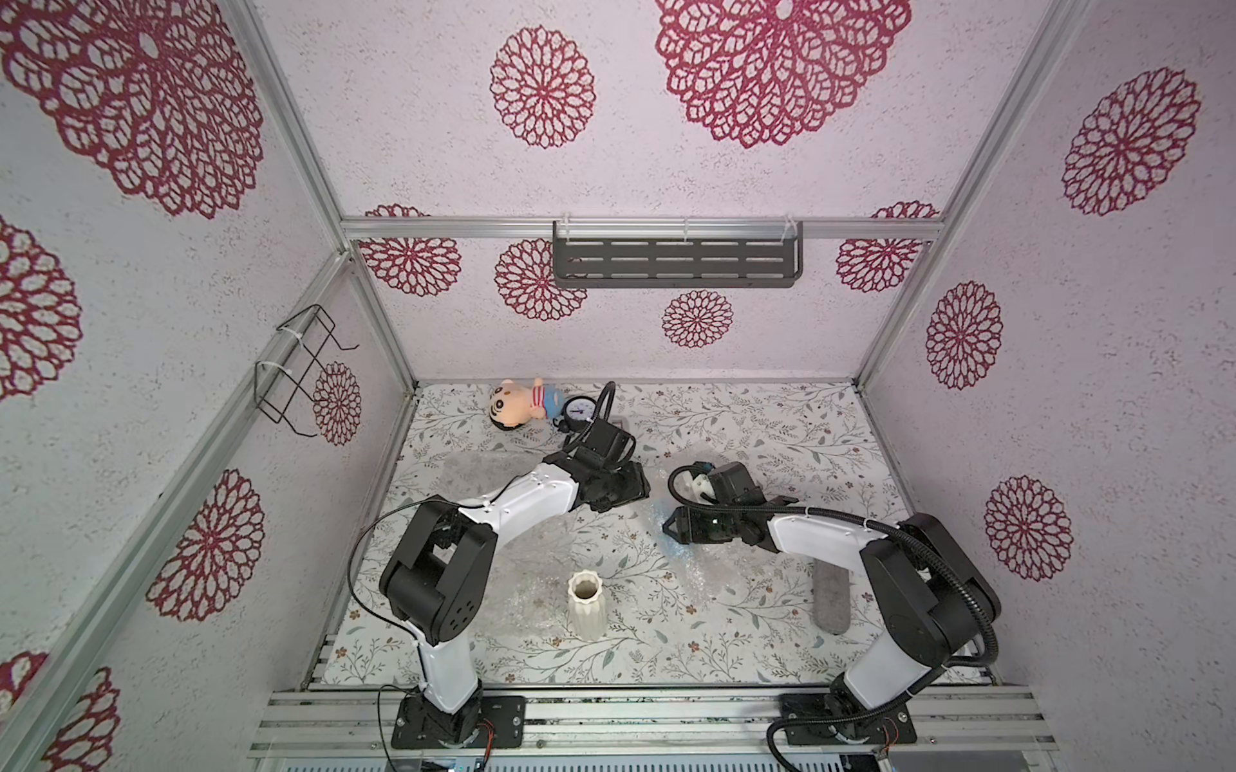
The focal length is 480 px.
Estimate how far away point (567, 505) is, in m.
0.65
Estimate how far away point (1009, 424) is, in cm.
82.4
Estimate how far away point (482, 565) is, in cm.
49.2
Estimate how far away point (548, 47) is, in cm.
73.9
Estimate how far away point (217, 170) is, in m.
0.67
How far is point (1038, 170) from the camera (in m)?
0.76
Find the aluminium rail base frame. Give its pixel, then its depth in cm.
(291, 722), 76.8 cm
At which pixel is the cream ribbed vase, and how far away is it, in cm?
(588, 615), 73.2 cm
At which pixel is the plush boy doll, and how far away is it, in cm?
(510, 405), 108.9 cm
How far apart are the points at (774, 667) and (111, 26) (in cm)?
122.3
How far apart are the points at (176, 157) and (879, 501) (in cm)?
129.6
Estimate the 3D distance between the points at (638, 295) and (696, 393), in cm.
29.6
